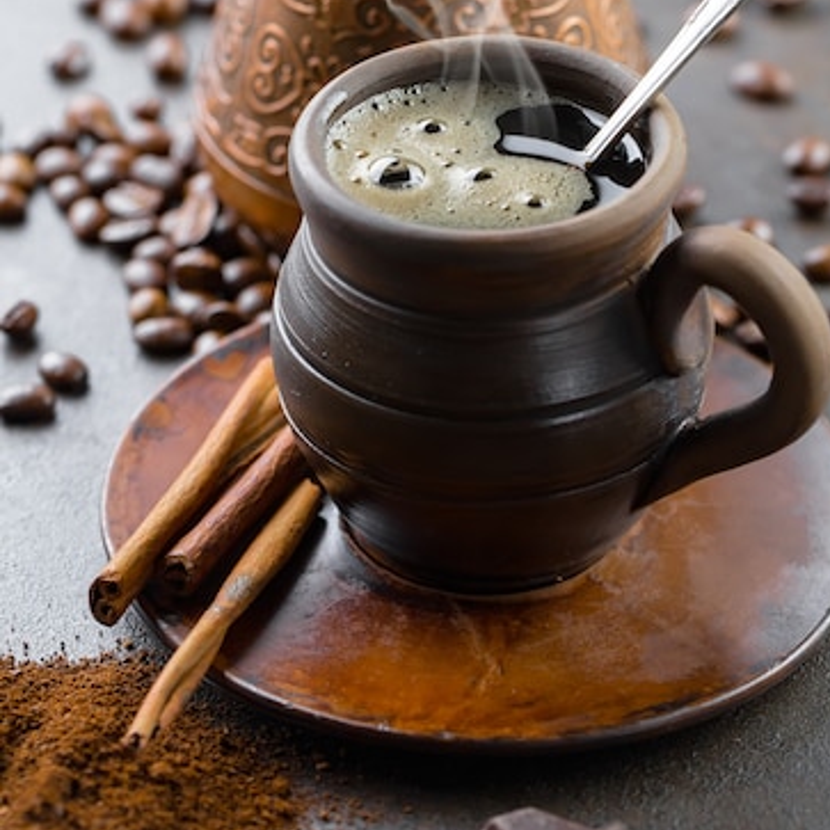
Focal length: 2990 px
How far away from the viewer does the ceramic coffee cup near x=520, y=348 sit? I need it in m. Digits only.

0.544

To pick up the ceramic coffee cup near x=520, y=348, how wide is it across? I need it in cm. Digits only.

10.3

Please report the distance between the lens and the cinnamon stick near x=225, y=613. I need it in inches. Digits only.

22.5

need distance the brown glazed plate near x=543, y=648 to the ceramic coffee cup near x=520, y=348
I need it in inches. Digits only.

2.6

